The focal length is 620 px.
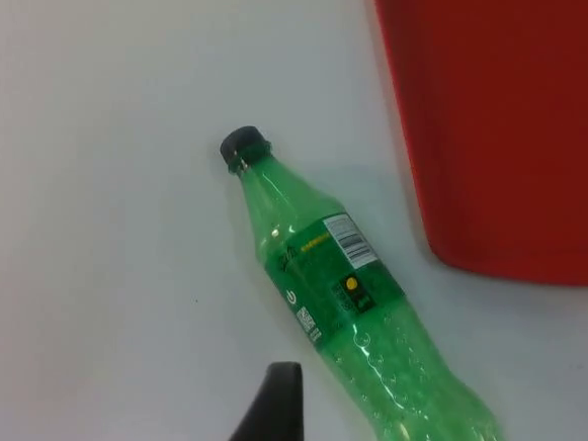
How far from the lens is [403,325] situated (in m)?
0.33

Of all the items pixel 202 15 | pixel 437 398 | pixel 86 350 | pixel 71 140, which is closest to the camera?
pixel 437 398

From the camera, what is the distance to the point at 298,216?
35.5cm

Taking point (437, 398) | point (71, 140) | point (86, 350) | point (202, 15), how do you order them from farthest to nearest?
point (202, 15) → point (71, 140) → point (86, 350) → point (437, 398)

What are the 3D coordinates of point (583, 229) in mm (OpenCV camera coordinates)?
(194, 6, 420)

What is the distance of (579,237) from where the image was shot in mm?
417

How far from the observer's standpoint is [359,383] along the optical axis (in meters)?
0.32

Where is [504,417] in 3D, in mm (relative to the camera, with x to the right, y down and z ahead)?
(123, 115, 363)

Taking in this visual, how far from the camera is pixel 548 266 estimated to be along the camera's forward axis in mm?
394

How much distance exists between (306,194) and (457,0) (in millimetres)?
236

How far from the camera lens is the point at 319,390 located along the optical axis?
360 mm

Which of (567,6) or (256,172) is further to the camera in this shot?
(567,6)

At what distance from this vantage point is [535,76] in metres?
0.47

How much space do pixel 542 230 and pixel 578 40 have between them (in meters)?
0.17

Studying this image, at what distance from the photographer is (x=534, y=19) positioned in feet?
1.62

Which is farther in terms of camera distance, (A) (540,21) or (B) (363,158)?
(A) (540,21)

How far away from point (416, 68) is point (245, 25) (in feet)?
0.43

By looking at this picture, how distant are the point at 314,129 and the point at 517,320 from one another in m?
0.18

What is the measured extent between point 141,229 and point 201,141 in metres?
0.07

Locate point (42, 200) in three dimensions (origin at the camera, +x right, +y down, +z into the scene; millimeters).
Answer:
(-159, -12, 394)

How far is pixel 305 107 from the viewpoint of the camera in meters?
0.44

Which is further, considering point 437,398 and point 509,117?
point 509,117

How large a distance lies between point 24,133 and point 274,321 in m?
0.21
